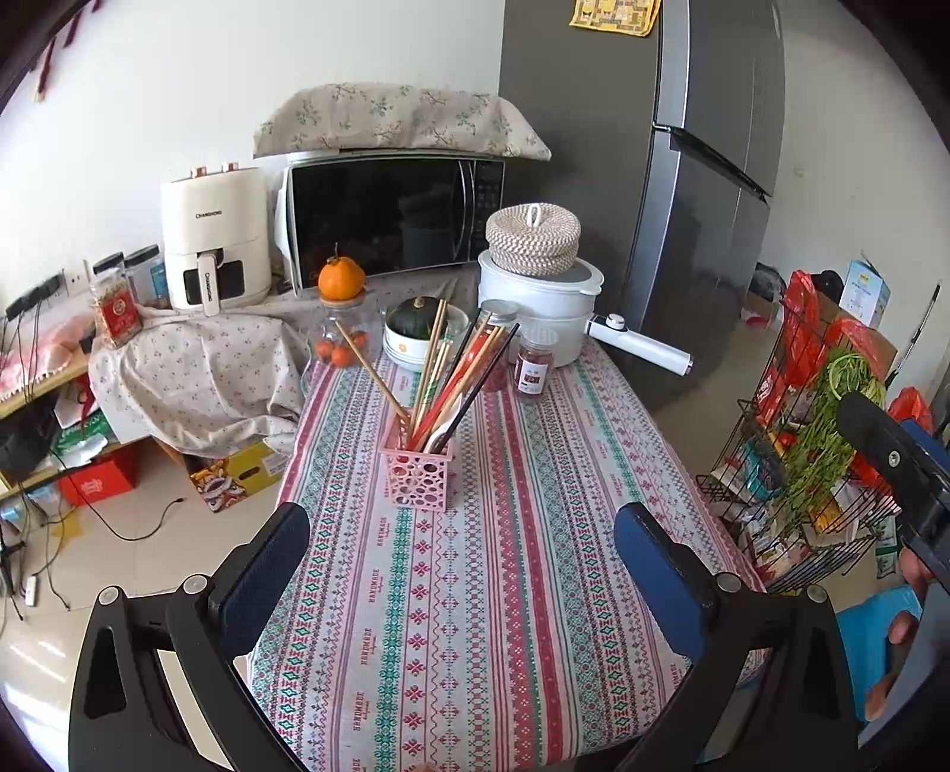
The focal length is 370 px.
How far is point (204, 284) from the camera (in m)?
0.513
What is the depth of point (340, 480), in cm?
46.0
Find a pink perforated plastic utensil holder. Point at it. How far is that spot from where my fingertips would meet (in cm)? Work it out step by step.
Where the fingertips would meet: at (463, 495), depth ≈ 13.1 cm
Pink perforated plastic utensil holder: at (417, 475), depth ≈ 40.0 cm
Forward = object depth − fingertip depth = 40.0 − 13.1 = 26.9 cm
Right of the fingertips ≈ -5.2 cm
Down from the fingertips ≈ 4.9 cm
Straight-line distance = √(forward² + right² + down²) = √(26.9² + (-5.2)² + 4.9²) = 27.8 cm
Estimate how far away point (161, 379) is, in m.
0.541
